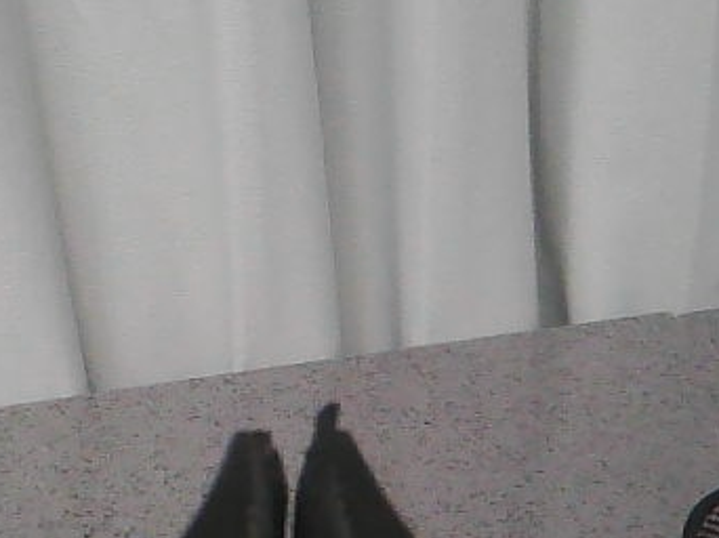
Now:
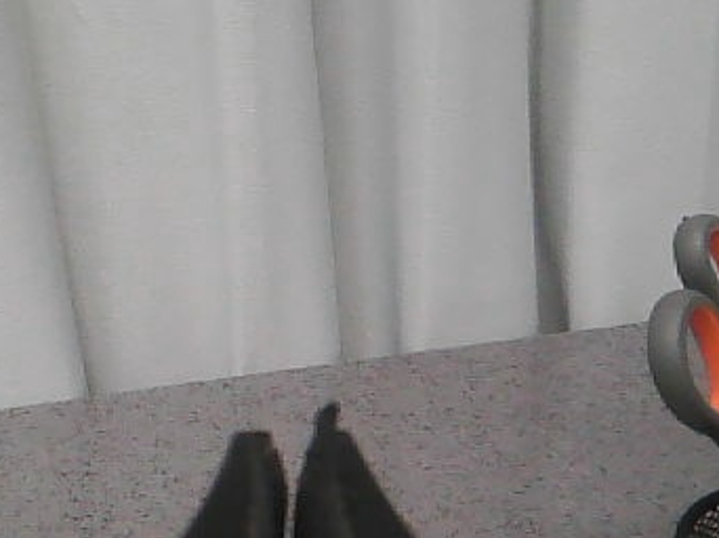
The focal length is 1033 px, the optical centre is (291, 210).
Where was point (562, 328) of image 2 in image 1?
[561, 322]
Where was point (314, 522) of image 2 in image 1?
on the gripper
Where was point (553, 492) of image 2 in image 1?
[554, 486]
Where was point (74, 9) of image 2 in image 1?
[71, 7]
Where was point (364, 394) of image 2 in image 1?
[365, 388]
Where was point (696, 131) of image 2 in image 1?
[695, 123]
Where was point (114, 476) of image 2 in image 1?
[115, 473]
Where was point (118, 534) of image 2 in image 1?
[120, 531]
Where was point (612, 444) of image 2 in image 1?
[613, 437]
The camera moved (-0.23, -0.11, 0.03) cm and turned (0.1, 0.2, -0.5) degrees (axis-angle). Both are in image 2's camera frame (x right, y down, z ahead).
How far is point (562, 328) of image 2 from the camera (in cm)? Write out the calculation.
Match in image 1: (561, 322)
Lens distortion: small
With the camera's turn undone = (561, 322) rotated by (-0.1, -0.2, 0.5) degrees = (556, 326)
Parallax in x = 556 - 562 = -6 px, too small to triangulate
Estimated depth ≈ 69.3 cm
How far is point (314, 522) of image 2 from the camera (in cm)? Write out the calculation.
Match in image 1: it moves with the camera, so can't triangulate
Estimated depth ≈ 9.2 cm
